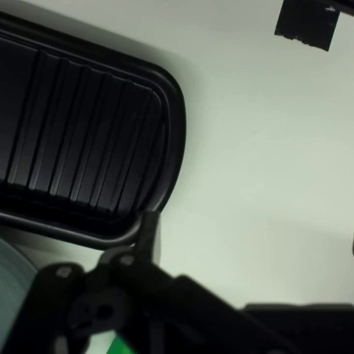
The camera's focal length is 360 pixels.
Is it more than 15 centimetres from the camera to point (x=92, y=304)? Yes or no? No
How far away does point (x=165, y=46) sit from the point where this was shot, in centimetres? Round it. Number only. 30
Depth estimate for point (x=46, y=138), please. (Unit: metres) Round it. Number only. 0.30
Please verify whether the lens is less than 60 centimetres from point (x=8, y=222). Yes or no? Yes
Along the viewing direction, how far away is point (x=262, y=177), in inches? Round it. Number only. 13
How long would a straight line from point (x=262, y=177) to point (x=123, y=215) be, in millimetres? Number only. 128
